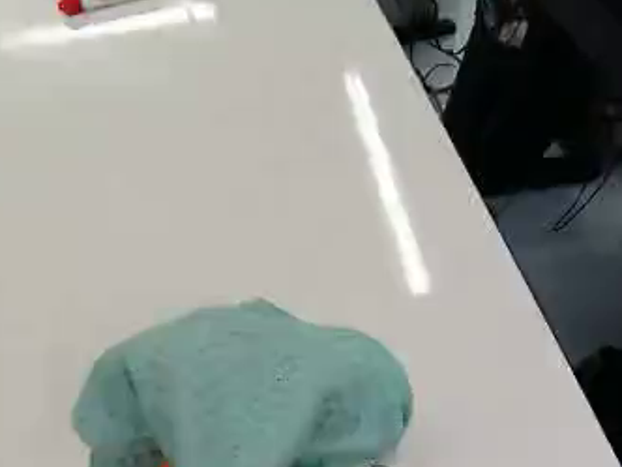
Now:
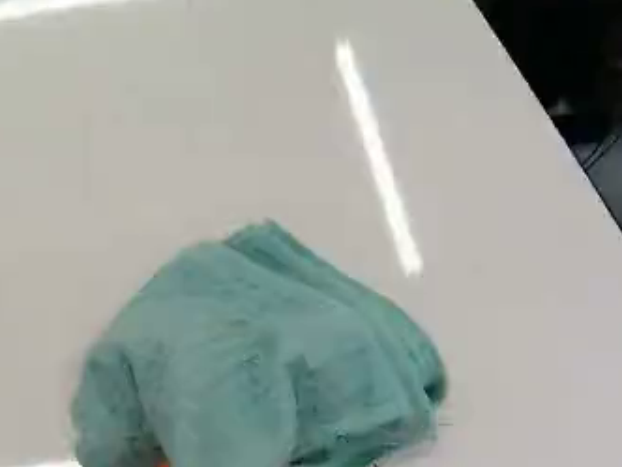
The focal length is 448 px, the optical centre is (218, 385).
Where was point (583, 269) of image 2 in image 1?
[515, 350]
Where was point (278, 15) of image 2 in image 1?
[283, 135]
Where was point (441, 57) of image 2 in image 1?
[412, 172]
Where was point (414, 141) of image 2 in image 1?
[389, 245]
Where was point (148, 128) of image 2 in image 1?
[182, 232]
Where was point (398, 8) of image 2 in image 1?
[380, 128]
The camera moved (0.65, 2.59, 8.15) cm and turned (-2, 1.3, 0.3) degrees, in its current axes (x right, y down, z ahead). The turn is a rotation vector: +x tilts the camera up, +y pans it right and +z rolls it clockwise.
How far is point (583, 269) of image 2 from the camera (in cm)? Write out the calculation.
In image 1: (515, 350)
Lens distortion: small
Corrected for the turn = (515, 350) rotated by (2, -1.3, -0.3) degrees = (501, 333)
Disparity in x = 501 - 583 = -82 px
Pixels from centre = 501 - 218 = 283 px
Depth = (focal length * move right - pixels from centre * move ahead) / disparity = (448 * 0.65 - 283 * 8.15) / (-82) = (291.2 - 2306.45) / (-82) = -2015.25 / (-82) = 24.6 cm
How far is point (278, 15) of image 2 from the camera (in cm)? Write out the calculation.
In image 1: (283, 135)
Lens distortion: small
Corrected for the turn = (283, 135) rotated by (2, -1.3, -0.3) degrees = (273, 115)
Disparity in y = 115 - 15 = 100 px
Pixels from centre = 115 - 385 = -270 px
Depth = (focal length * move down - pixels from centre * move ahead) / disparity = (448 * 2.59 - (-270) * 8.15) / 100 = (1160.32 - (-2200.5)) / 100 = 3360.82 / 100 = 33.6 cm
